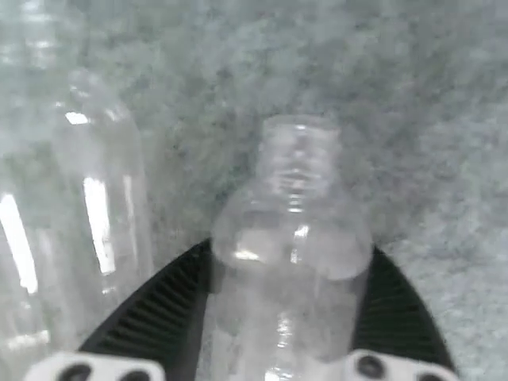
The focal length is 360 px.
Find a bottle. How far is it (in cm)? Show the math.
Pixel: (291, 242)
Opposite edges: (212, 246), (371, 252)
Apparent span = √((371 - 212)² + (252 - 246)²) = 159 px
True span ≈ 5.1 cm
Distance = focal length · true span / apparent span = 360 · 5.1 / 159 = 11.5 cm
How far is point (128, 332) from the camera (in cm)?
8.5
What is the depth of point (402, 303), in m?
0.10
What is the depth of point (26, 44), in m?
0.10
